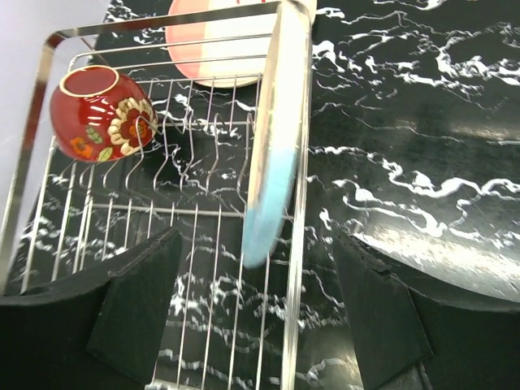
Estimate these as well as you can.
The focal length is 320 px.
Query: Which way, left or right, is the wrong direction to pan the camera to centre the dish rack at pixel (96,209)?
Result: right
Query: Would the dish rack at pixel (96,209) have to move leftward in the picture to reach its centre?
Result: no
